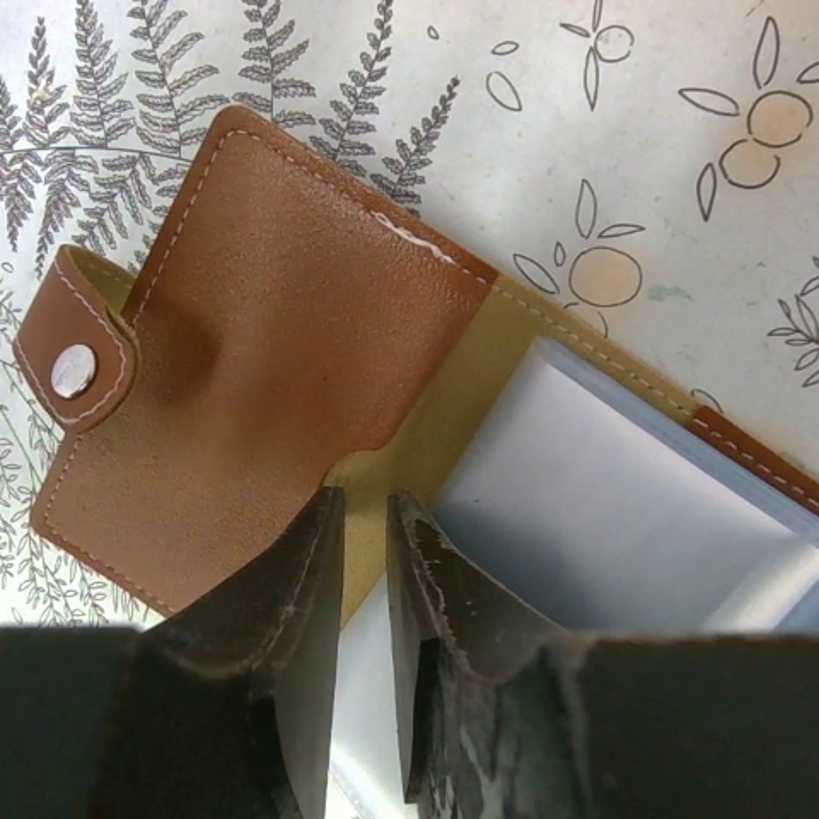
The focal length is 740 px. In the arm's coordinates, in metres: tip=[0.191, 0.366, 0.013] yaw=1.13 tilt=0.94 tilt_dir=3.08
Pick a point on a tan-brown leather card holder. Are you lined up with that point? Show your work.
Tan-brown leather card holder: at (309, 342)
Spot straight below the gripper: (364, 508)
Gap right in the image ≈ -0.006 m
Gap up in the image ≈ 0.034 m
Image right, in the arm's axes = (cos(yaw), sin(yaw)) = (cos(1.13), sin(1.13)) = (0.427, 0.904)
Image up, in the arm's axes = (-sin(yaw), cos(yaw)) = (-0.904, 0.427)
Move = gap right × image right + gap up × image up = -0.006 × (0.427, 0.904) + 0.034 × (-0.904, 0.427) = (-0.033, 0.009) m
New position = tip + move = (0.191, 0.366) + (-0.033, 0.009) = (0.158, 0.375) m
Distance to move = √((-0.033)² + 0.009²) = 0.034 m
Lined up (within 0.02 m)? 0.034 ≥ 0.02, so no
